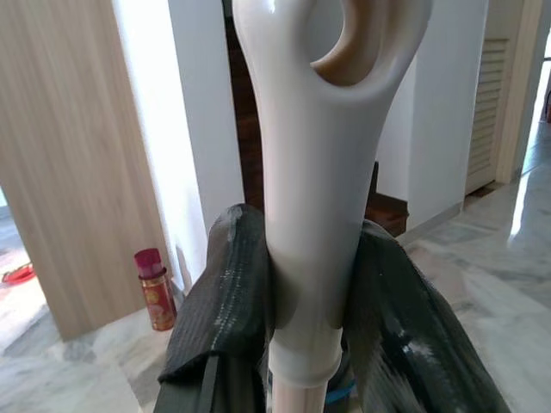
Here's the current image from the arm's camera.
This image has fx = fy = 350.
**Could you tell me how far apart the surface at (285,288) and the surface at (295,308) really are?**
They're about 0.6 centimetres apart.

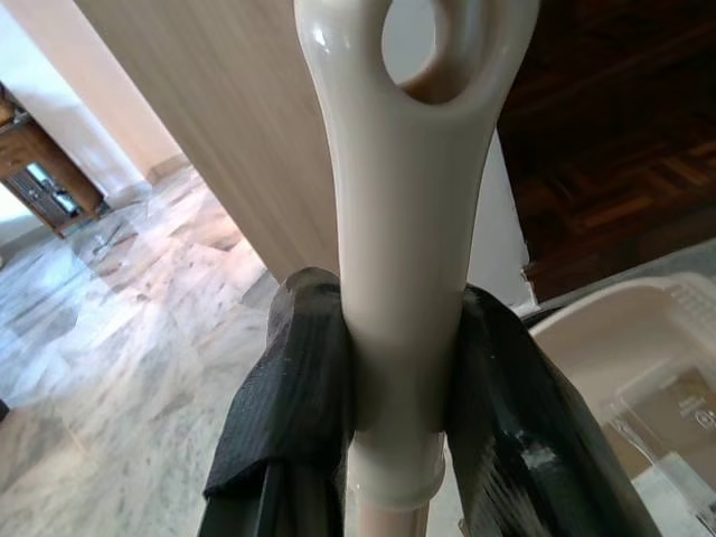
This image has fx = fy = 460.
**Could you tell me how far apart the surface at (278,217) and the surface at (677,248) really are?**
They're about 87.0 centimetres apart.

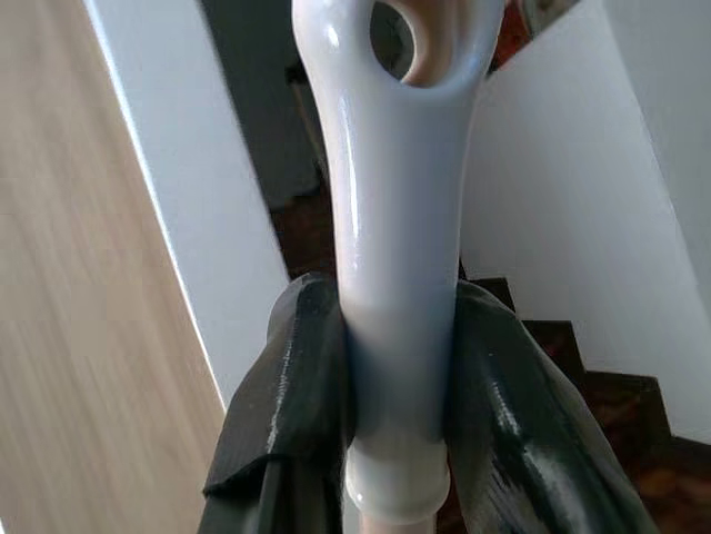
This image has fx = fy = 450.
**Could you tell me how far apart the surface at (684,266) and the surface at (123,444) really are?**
They're about 123.0 centimetres apart.

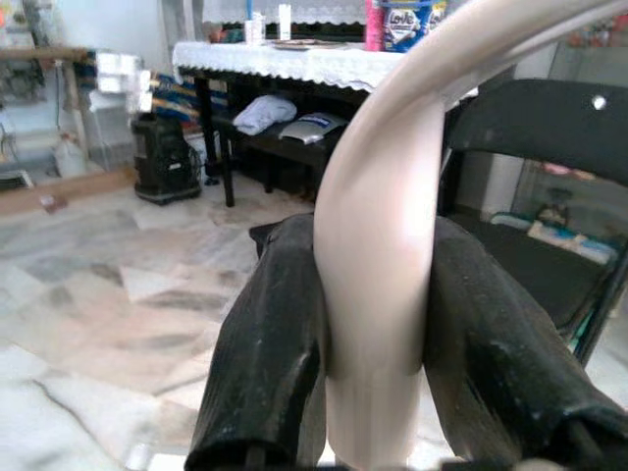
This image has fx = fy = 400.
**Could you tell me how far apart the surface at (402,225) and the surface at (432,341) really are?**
They're about 2.5 centimetres apart.

